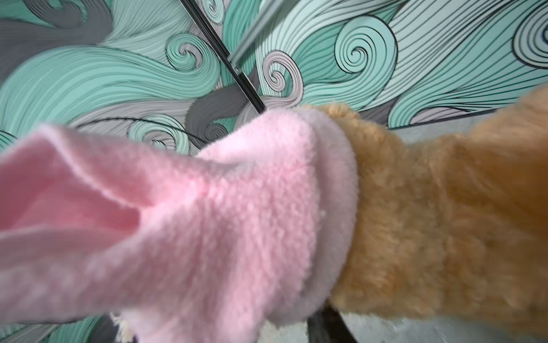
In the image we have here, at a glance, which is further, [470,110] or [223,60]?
[223,60]

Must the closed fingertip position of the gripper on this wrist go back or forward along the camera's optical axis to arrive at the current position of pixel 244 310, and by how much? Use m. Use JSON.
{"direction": "back", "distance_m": 0.042}

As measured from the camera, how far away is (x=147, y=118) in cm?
61.2

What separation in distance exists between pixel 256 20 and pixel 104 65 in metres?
0.455

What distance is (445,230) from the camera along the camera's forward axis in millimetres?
79

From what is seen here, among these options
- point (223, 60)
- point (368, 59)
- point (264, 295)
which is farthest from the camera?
point (223, 60)

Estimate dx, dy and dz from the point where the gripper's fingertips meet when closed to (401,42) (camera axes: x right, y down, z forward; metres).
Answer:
(0.245, -0.293, 0.301)

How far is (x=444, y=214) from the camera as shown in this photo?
3.14 inches

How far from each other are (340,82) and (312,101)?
0.121 m

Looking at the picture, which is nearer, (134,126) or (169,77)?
(134,126)

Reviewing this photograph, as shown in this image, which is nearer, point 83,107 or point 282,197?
point 282,197

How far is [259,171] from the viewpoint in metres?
0.061

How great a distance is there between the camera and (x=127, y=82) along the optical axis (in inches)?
23.02

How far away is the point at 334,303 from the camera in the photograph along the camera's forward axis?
0.068 m

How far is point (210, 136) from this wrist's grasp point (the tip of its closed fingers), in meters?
0.699

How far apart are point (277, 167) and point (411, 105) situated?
514 millimetres

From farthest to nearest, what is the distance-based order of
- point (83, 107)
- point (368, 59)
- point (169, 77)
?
point (169, 77), point (83, 107), point (368, 59)

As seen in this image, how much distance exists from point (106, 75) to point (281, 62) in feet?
1.691

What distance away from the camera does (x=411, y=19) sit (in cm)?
36.3

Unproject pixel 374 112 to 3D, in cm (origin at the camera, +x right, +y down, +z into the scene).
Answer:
(24.9, -14.3, 52.3)

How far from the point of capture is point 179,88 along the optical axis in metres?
0.664

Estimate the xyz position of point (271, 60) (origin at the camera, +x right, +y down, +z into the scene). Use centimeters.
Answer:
(-3.6, -33.8, 64.1)

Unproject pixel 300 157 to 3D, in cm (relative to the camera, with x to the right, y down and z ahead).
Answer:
(0.6, -0.3, 6.1)

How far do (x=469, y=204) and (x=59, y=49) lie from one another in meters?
0.845

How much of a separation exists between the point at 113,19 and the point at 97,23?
0.143 ft

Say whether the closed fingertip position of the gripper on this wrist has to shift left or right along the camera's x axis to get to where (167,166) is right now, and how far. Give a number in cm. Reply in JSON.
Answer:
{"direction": "left", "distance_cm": 3.1}

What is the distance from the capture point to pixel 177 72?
660mm
